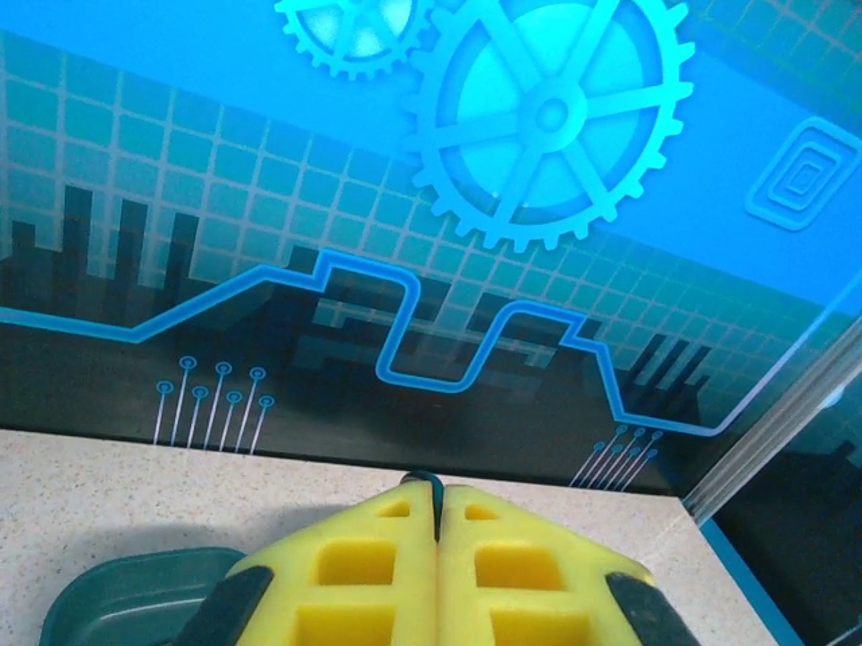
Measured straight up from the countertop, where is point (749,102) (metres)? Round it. Its height is 0.57 metres.
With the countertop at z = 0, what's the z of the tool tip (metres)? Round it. The tips are 0.46 metres up.
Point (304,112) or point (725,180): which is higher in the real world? It's point (725,180).
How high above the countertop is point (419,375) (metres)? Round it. It's 0.16 metres up.
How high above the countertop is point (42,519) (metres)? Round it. It's 0.00 metres up.
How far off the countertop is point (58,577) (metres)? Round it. It's 0.00 metres up.
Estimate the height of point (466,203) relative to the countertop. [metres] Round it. Its height is 0.38 metres.
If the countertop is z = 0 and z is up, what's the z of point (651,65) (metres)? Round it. Its height is 0.56 metres.
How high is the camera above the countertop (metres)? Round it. The camera is at 0.53 metres.
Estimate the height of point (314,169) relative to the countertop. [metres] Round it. It's 0.37 metres up.
